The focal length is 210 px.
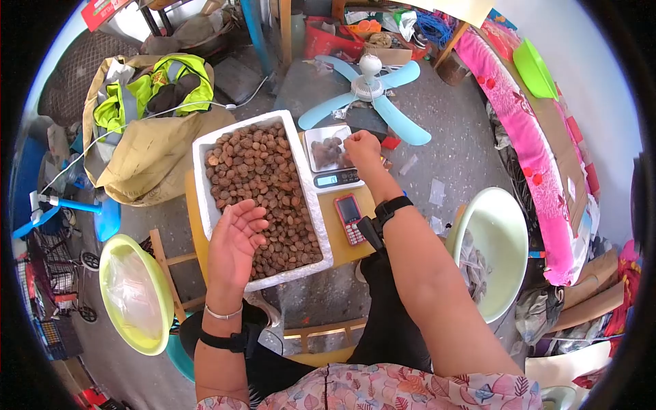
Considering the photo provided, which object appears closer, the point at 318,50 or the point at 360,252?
the point at 360,252

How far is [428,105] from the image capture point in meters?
1.000

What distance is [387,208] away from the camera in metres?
0.340

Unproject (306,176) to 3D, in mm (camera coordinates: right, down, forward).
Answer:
(-41, -52, 376)

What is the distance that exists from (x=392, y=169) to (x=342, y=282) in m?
0.536

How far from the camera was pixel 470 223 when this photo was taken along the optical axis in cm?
57.8

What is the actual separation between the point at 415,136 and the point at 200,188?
73.8 cm

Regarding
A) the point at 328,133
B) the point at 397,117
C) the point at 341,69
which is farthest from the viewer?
the point at 341,69

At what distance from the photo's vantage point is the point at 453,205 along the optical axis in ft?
2.976

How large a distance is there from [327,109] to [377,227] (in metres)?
0.602

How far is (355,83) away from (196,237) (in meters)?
0.815

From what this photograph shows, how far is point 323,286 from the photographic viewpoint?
0.784m

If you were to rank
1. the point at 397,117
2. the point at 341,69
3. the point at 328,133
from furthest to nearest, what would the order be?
the point at 341,69 > the point at 397,117 > the point at 328,133

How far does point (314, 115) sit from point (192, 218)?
585mm

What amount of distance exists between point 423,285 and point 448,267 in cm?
4.5

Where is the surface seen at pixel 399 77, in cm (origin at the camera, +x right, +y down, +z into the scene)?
(33.5, -61.0, 81.8)

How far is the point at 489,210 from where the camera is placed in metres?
0.532

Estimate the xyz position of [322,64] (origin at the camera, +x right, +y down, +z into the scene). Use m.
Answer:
(-0.032, -0.678, 0.843)

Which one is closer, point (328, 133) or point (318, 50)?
point (328, 133)

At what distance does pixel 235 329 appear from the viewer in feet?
0.879

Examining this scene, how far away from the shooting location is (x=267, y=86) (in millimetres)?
884

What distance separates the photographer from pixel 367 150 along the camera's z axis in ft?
1.285

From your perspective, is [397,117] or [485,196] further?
[397,117]
